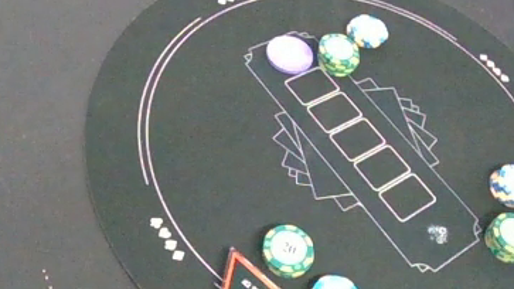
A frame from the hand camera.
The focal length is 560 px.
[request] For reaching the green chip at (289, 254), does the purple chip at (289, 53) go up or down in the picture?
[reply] Down
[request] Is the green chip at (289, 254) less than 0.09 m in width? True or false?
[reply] True
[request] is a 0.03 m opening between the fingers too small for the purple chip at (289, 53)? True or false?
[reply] True
